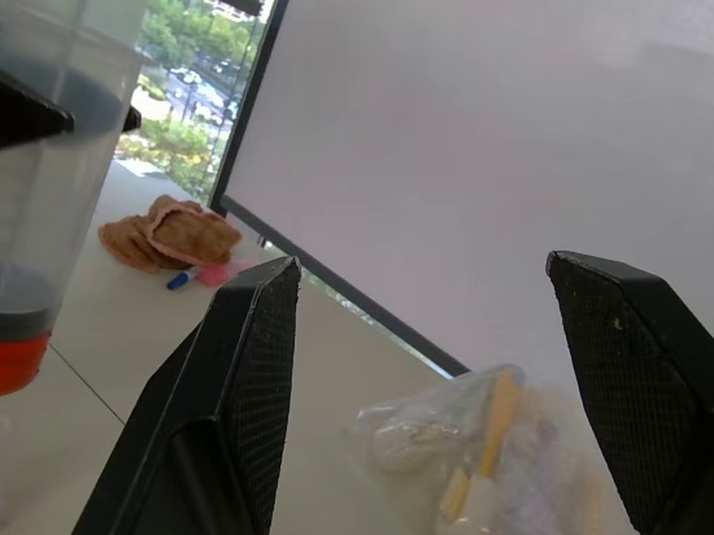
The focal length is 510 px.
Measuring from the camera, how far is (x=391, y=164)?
2.589ft

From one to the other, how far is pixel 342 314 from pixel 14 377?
53.0 cm

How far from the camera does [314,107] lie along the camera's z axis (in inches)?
33.89

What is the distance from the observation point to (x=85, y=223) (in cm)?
22.8

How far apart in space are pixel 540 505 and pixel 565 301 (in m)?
0.350

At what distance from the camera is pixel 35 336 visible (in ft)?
0.762

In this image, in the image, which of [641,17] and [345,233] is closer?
[641,17]

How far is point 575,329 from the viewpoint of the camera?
3.60 inches

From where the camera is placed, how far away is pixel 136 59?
203mm

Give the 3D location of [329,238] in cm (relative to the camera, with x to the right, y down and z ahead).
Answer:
(-4.5, -4.8, 84.8)

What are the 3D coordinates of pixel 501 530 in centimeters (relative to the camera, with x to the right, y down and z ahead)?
(9.9, 17.9, 35.2)

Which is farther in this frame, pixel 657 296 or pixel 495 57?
pixel 495 57

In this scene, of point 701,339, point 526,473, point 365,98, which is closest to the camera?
point 701,339

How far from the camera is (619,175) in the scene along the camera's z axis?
0.611 meters

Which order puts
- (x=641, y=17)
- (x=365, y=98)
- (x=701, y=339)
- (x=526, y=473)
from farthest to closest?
(x=365, y=98) > (x=641, y=17) > (x=526, y=473) > (x=701, y=339)

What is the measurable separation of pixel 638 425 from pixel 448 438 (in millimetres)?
366

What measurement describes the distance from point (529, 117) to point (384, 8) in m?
0.295

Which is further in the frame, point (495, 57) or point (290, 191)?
point (290, 191)

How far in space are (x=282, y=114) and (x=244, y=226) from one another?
0.209 m

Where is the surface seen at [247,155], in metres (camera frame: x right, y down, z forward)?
(-0.198, -0.204, 0.936)

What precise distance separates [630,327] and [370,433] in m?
0.385

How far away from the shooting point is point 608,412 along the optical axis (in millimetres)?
79

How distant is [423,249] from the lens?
746mm
